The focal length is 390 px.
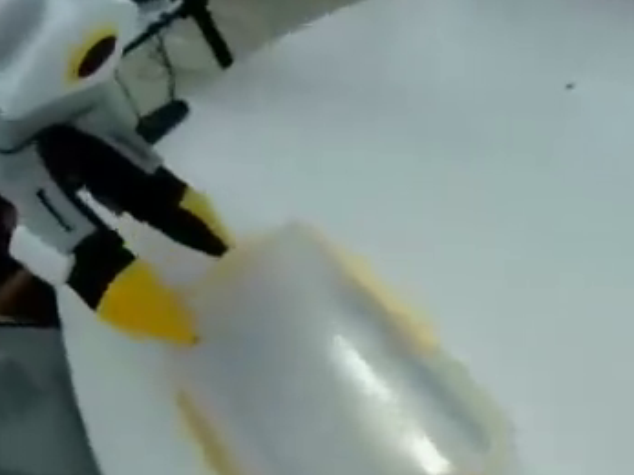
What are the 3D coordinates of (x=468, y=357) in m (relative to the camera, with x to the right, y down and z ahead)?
(0.089, 0.069, 0.207)

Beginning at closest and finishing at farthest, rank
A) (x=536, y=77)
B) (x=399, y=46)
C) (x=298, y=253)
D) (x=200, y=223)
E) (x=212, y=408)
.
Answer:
(x=200, y=223) < (x=212, y=408) < (x=298, y=253) < (x=536, y=77) < (x=399, y=46)

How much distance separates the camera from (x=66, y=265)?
0.451 feet

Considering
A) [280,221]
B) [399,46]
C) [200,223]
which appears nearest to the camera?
[200,223]

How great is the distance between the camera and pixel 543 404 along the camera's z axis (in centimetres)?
17.4

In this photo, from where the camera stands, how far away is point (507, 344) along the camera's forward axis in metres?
0.20

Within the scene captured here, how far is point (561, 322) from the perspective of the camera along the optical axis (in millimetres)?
199

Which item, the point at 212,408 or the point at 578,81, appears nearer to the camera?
the point at 212,408

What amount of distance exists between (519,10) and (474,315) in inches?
23.26

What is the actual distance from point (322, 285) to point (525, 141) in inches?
8.65

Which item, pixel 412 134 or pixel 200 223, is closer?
pixel 200 223

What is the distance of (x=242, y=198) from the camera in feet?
1.21

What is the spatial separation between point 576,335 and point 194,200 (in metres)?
0.24

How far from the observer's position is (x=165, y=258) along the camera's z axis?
1.180ft

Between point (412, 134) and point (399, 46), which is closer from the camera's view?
point (412, 134)

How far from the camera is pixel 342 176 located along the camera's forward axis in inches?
13.40

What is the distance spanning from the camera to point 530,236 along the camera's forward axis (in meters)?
0.24

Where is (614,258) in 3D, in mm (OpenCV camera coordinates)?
(203, 3, 211)

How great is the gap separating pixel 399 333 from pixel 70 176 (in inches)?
8.74

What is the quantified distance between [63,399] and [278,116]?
1.276ft

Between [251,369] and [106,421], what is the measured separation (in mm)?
154

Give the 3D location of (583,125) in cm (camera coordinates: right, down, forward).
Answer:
(24.5, -12.6, 30.0)

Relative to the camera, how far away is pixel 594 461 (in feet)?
0.47
